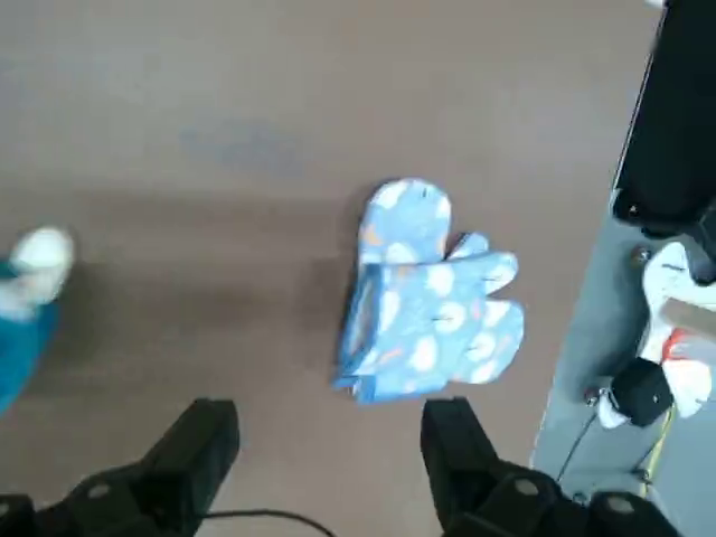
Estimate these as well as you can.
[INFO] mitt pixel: (427, 295)
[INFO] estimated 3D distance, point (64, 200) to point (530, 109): 490mm.
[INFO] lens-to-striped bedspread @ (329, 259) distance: Not in frame.
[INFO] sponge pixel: Sponge not visible.
